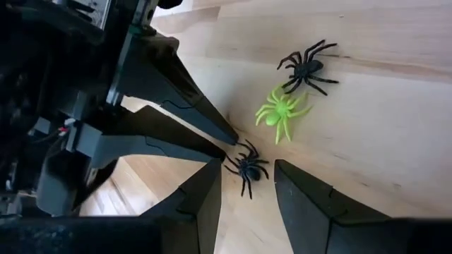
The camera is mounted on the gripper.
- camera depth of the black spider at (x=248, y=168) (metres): 0.134
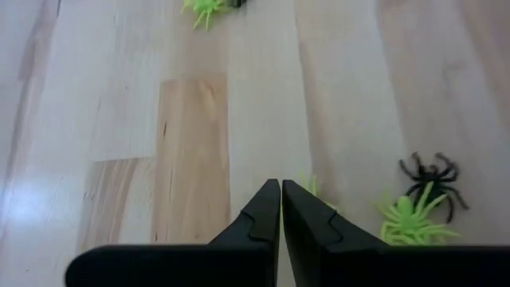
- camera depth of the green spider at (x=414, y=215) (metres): 0.113
